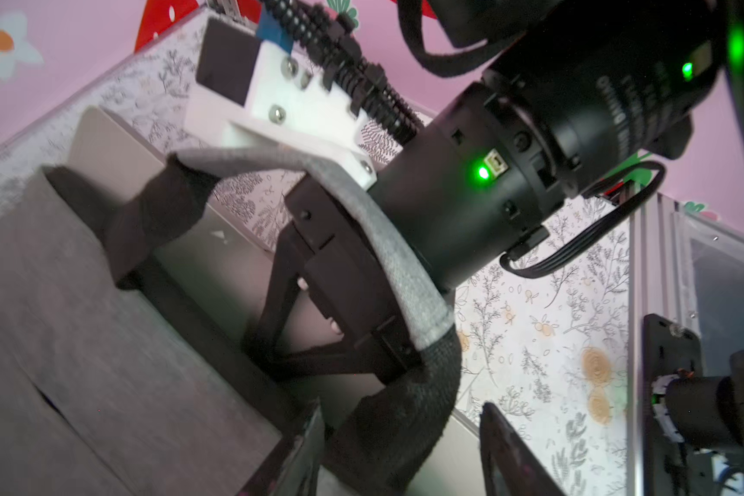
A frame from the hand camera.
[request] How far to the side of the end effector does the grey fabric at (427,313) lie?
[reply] In the left-right direction, the grey fabric at (427,313) is displaced from the claw by 0.6 cm to the right.
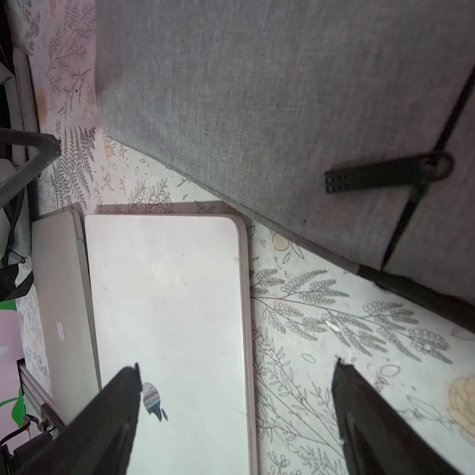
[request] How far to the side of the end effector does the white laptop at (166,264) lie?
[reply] In the left-right direction, the white laptop at (166,264) is displaced from the claw by 5.5 cm to the left.
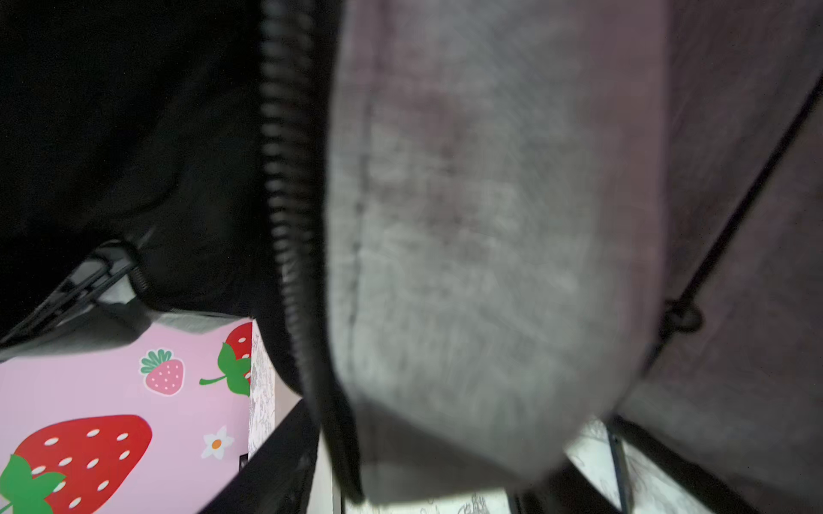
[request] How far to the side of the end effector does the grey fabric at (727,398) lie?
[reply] In the left-right direction, the grey fabric at (727,398) is displaced from the claw by 8.3 cm to the right.
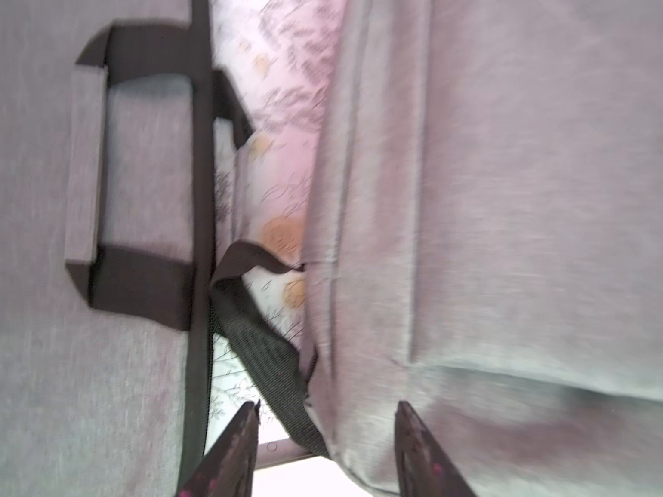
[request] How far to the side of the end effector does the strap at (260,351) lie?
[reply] In the left-right direction, the strap at (260,351) is displaced from the claw by 4.4 cm to the left.
